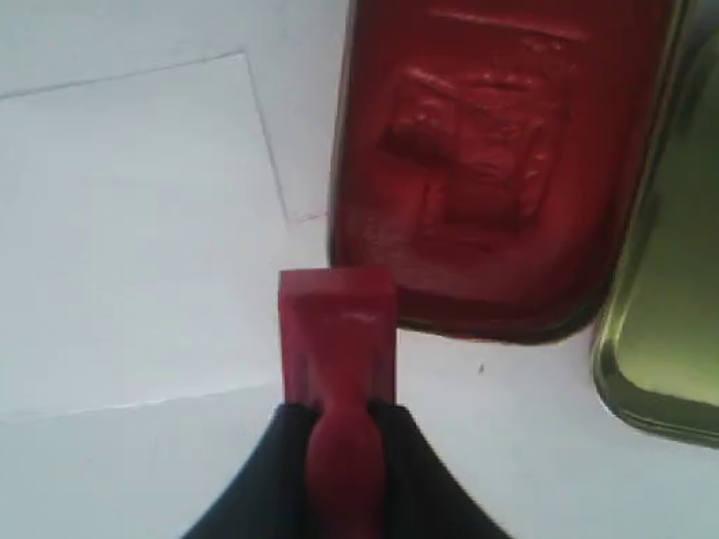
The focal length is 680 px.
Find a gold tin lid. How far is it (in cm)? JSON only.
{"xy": [701, 249], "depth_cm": 21.0}
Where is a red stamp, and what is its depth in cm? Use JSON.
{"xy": [338, 337], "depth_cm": 10.9}
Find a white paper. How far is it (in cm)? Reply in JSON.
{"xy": [87, 237], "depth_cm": 21.7}
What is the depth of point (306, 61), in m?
0.196
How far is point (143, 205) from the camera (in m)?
0.213
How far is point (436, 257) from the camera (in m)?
0.203
